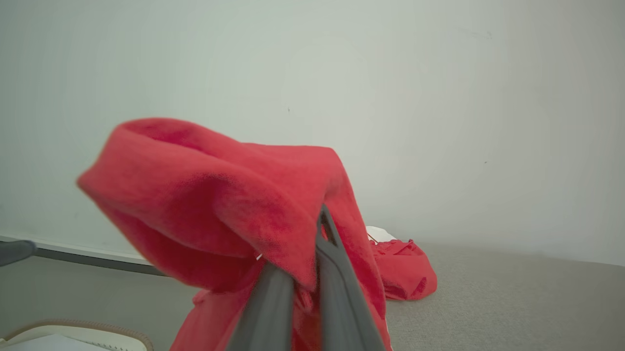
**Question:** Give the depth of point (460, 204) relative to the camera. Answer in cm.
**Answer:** 69.3 cm

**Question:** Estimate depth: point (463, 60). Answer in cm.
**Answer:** 54.8 cm

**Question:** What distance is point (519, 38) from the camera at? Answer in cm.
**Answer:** 52.4 cm

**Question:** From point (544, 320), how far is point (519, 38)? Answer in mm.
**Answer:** 604 mm

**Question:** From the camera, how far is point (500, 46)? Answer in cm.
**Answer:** 53.3 cm

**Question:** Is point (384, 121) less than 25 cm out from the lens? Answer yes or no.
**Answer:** no

